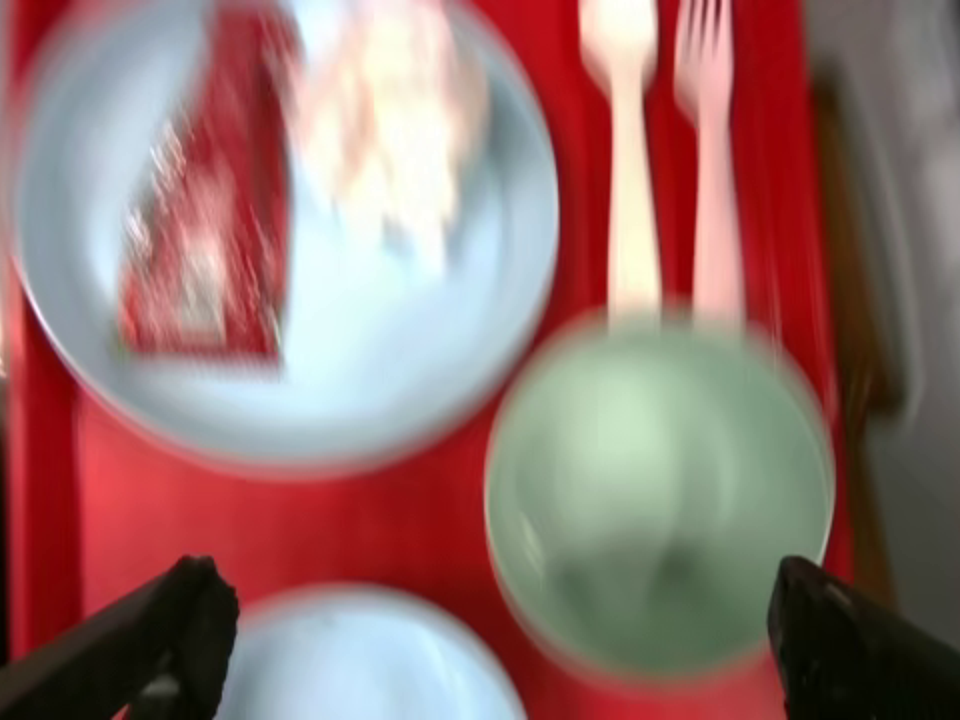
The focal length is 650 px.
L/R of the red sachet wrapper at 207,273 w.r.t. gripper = left
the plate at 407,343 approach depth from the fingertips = 14.6cm
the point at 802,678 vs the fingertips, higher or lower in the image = lower
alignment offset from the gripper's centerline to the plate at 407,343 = 3.5cm left; 2.6cm down
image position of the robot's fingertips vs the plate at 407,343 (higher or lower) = lower
